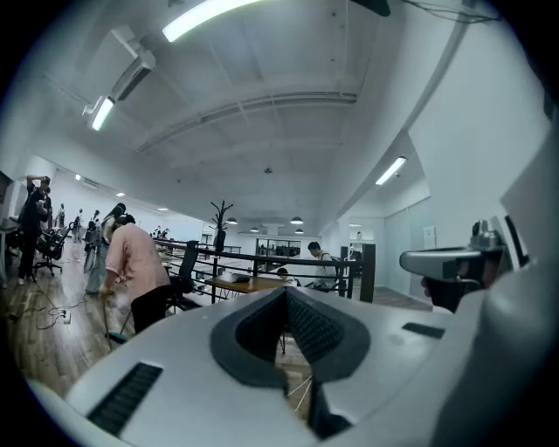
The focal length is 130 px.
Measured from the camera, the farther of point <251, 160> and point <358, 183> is point <251, 160>.
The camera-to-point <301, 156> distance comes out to 3.5 m.
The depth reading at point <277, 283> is 1.6 m.
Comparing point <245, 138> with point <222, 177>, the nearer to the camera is point <245, 138>.
